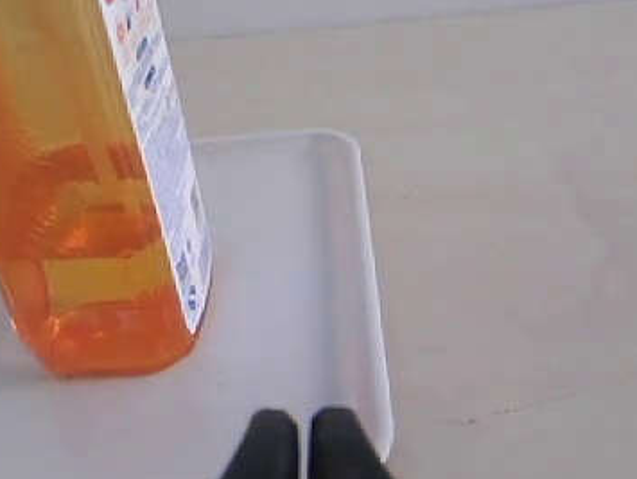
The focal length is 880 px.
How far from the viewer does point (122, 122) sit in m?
0.315

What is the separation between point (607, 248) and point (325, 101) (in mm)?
216

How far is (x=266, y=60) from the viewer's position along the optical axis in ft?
2.042

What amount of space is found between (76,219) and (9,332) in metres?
0.104

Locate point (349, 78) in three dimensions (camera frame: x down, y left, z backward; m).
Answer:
(-0.107, -0.020, -0.587)

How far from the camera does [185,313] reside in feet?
1.234

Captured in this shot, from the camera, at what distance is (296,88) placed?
58.2 centimetres

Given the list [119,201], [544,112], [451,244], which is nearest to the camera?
[119,201]

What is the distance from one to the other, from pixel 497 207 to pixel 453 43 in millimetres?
198

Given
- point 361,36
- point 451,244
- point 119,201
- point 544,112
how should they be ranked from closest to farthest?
point 119,201 < point 451,244 < point 544,112 < point 361,36

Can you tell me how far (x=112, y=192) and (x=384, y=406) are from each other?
0.432ft

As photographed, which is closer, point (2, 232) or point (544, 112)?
point (2, 232)

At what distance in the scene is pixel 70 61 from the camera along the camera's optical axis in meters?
0.298

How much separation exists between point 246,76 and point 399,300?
261 mm

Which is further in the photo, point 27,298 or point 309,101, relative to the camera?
point 309,101

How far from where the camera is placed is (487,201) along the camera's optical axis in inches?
17.99

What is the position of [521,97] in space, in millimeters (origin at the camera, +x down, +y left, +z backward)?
(-87, -124, -541)

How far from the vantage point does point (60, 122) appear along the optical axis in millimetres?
311

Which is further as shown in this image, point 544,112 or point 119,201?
point 544,112

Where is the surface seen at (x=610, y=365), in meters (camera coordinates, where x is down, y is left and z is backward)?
(0.051, -0.118, -0.358)

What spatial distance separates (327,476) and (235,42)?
1.913 ft

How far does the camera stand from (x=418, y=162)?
1.618ft

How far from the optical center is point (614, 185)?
457mm
